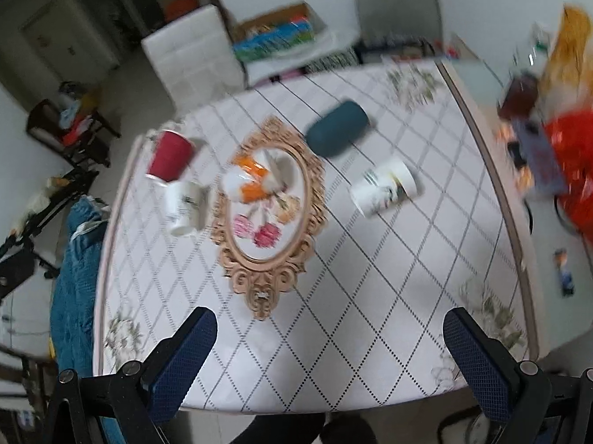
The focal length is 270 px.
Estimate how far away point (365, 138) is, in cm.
47.9
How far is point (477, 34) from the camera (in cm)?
68.9
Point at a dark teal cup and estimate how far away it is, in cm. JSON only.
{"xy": [337, 129], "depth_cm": 43.4}
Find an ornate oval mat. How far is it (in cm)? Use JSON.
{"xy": [270, 267], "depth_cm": 41.2}
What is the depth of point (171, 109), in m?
1.827
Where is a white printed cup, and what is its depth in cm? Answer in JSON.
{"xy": [383, 190], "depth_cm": 37.4}
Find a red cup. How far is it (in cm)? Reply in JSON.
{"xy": [170, 155], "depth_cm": 47.7}
